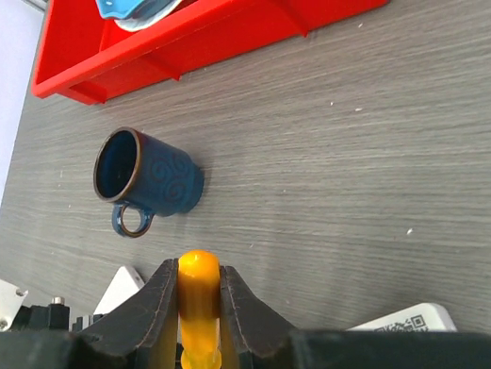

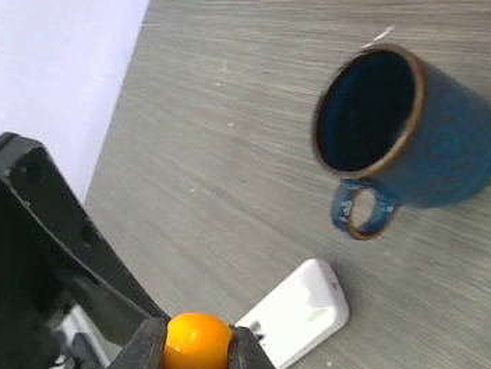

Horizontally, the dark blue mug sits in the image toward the right.
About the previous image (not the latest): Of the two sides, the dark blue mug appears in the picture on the left.
